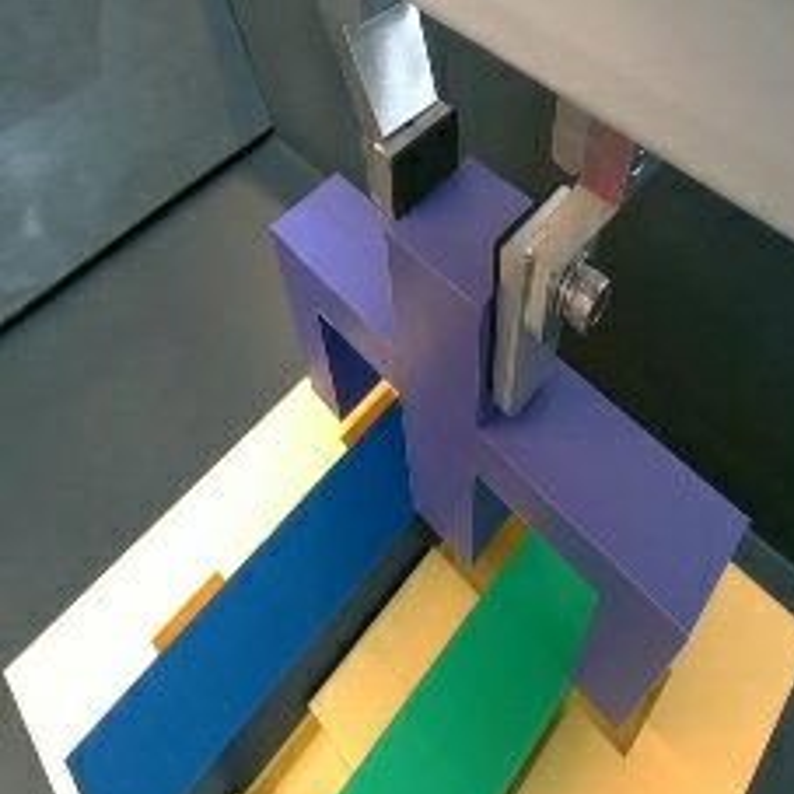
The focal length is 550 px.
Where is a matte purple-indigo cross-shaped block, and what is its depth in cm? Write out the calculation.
Pixel: (410, 302)
Opposite edges: (327, 184), (694, 616)
Apparent span = √((694 - 327)² + (616 - 184)²) = 567 px
Actual span ≈ 15.4 cm
Distance from the camera = focal length × actual span / apparent span = 550 × 15.4 / 567 = 14.9 cm
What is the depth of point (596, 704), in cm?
17.8
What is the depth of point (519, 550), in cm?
20.4
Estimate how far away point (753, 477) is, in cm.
28.1
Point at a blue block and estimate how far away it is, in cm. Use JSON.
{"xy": [211, 711], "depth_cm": 18.2}
